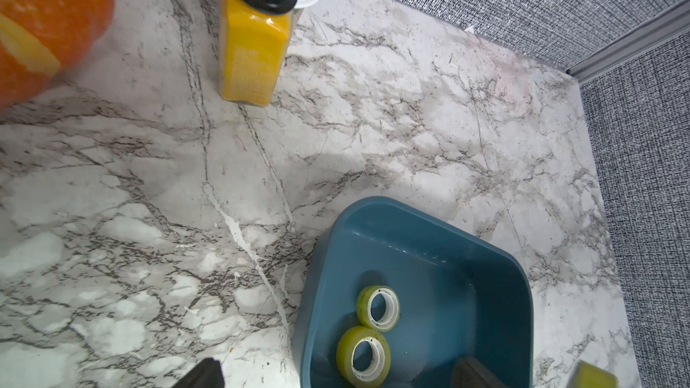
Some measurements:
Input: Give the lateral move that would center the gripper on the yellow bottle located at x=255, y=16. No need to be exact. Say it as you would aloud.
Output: left two inches
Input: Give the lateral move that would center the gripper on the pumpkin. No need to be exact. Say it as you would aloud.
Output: left five inches
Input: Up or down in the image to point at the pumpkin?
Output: up
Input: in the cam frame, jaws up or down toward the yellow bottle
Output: up
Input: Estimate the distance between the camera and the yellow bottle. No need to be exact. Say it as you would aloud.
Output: six inches
